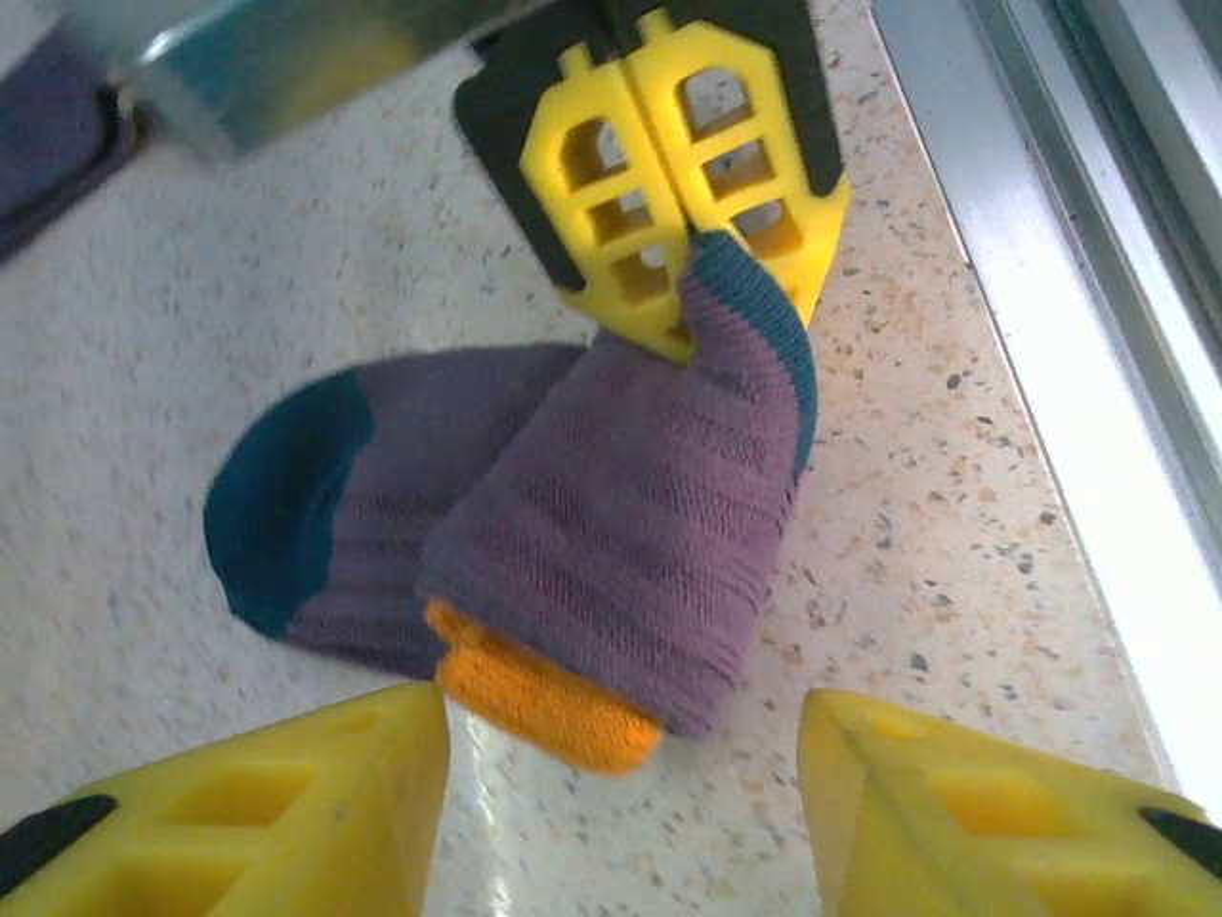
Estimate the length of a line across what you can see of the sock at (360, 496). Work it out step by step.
Actual size ≈ 8.0 cm
Edge pixels: (292, 645), (427, 354)
Size in the image = √((427 - 292)² + (645 - 354)²) = 321 px
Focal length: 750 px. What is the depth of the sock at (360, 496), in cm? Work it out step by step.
Depth = focal length · actual size / size in the image = 750 · 8.0 / 321 = 18.7 cm
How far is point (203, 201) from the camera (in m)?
0.26
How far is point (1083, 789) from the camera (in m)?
0.07
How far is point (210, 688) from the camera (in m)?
0.21
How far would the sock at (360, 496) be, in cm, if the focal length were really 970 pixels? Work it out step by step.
Depth = focal length · actual size / size in the image = 970 · 8.0 / 321 = 24.2 cm
